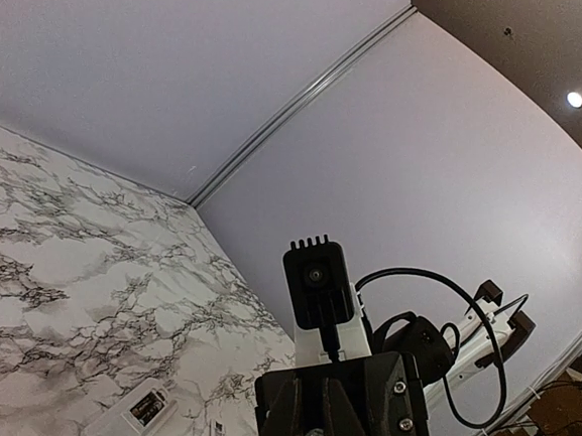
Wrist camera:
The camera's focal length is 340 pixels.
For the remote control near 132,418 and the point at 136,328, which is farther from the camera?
The point at 136,328 is further.
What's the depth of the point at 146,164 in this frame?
Looks like 77 cm.
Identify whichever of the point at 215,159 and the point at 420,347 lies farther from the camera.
The point at 215,159.
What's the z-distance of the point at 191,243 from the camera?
Approximately 76 cm.
